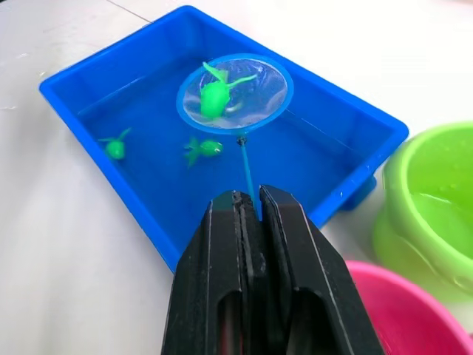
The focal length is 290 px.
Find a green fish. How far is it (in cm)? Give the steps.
Position in the image: (209, 148)
Edge pixels: (184, 155), (216, 141)
Apparent size = √((216 − 184)² + (155 − 141)²) = 35 px
Physical size ≈ 3.4 cm
Depth = focal length × physical size / apparent size = 290 × 3.4 / 35 = 28.2 cm
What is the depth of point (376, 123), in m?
0.23
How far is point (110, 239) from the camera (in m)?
0.26
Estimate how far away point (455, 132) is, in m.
0.19
